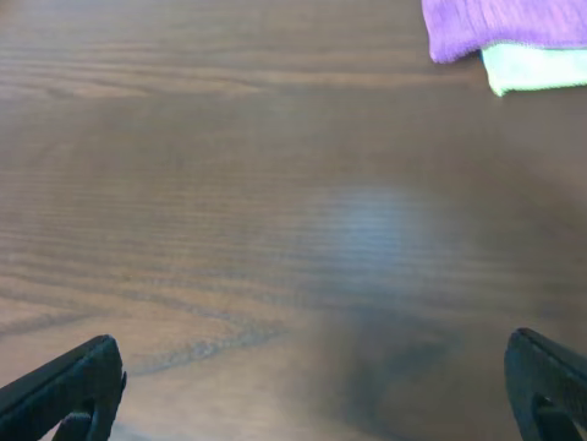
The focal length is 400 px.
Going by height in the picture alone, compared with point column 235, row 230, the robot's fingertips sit lower.
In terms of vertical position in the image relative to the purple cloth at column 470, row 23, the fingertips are further down.
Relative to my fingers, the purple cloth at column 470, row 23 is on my right.
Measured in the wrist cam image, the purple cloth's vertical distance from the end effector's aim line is 8.1 cm up.
